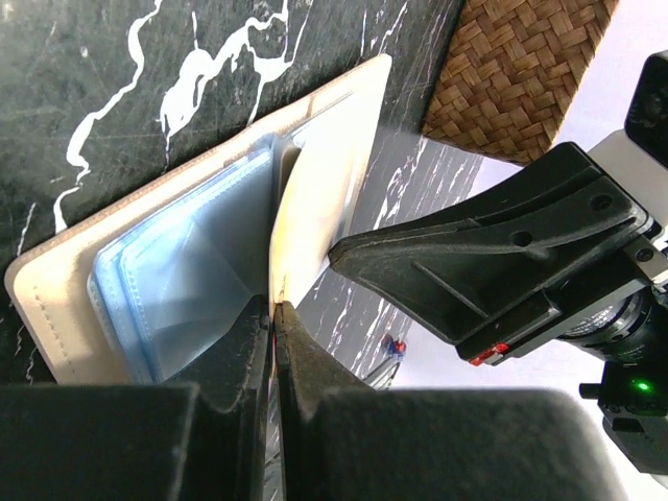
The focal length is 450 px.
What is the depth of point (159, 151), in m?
0.103
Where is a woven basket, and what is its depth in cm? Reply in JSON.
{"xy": [524, 44], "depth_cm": 25.6}
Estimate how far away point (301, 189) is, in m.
0.163
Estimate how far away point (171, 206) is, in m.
0.107
